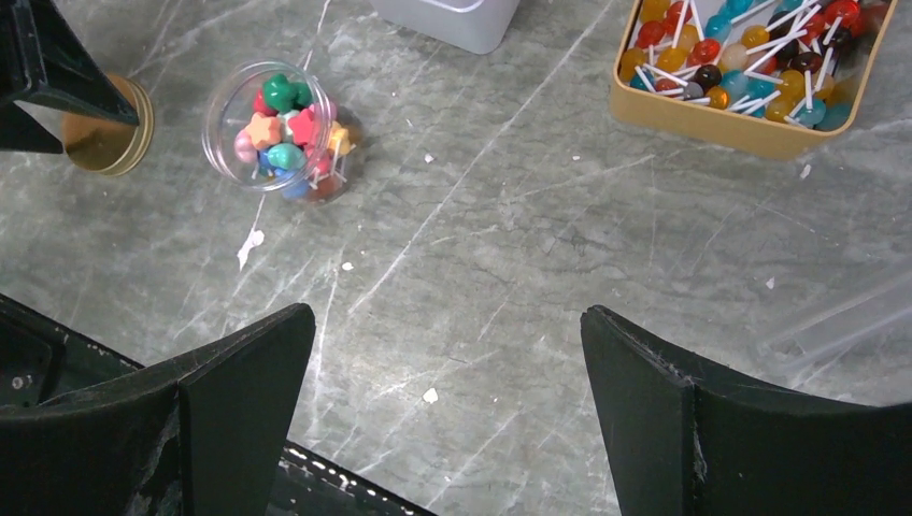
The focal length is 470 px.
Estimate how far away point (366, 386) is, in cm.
32.3
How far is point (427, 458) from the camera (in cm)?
31.0
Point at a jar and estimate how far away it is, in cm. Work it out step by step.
Location: (296, 163)
Opposite edges: (208, 106), (356, 156)
Apparent size = sqrt((356 - 208)**2 + (156 - 106)**2) = 156 px
Physical size ~ 10.6 cm
Distance from the camera = focal length * physical size / apparent size = 470 * 10.6 / 156 = 31.9 cm
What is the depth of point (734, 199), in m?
0.27
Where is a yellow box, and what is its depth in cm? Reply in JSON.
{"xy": [773, 140], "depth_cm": 24.3}
